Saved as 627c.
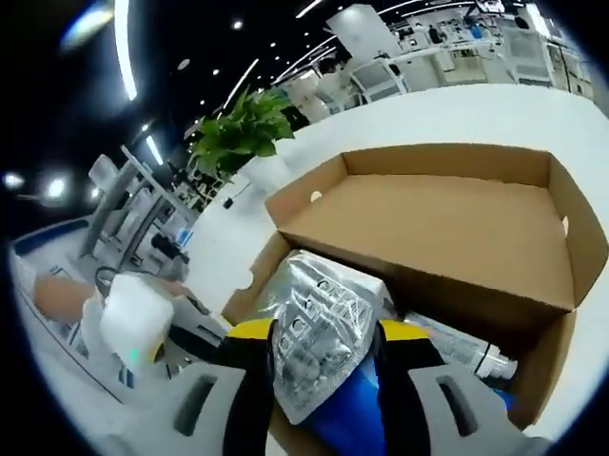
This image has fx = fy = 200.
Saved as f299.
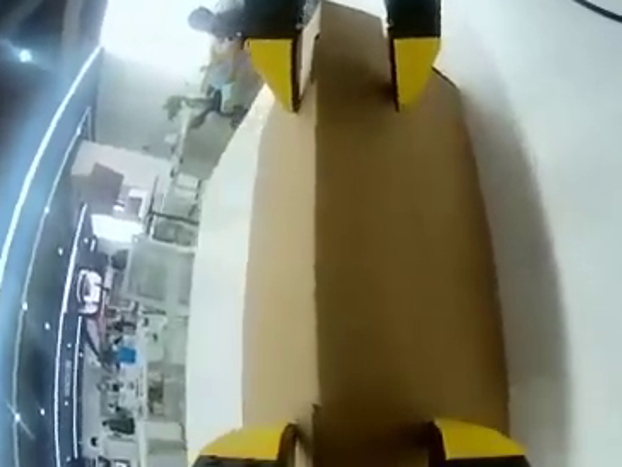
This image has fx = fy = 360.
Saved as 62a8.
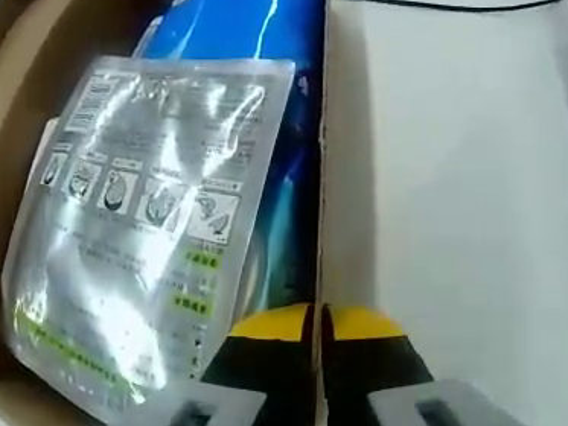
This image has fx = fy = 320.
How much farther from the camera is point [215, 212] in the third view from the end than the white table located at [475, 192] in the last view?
93.8 centimetres

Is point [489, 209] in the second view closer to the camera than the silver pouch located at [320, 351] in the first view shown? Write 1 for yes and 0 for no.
0

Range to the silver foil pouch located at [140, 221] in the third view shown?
10.9 centimetres

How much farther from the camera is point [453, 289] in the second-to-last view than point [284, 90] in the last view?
3.5 centimetres

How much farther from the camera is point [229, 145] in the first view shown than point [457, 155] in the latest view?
35.6 centimetres

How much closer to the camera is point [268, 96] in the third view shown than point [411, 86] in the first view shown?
182.9 centimetres

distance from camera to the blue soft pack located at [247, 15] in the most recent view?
13.8 centimetres

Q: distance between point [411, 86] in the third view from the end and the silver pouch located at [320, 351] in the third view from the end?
297.2 centimetres

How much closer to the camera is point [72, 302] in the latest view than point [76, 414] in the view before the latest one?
429.6 centimetres

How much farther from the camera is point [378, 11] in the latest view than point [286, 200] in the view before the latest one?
4.9 centimetres

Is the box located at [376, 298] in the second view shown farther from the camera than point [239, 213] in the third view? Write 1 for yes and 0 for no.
1

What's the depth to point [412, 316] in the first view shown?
14.5 centimetres

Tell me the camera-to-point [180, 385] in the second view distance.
455.7 centimetres

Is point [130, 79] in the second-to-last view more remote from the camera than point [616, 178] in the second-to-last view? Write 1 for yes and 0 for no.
1

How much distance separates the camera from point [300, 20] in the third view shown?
13.5 centimetres

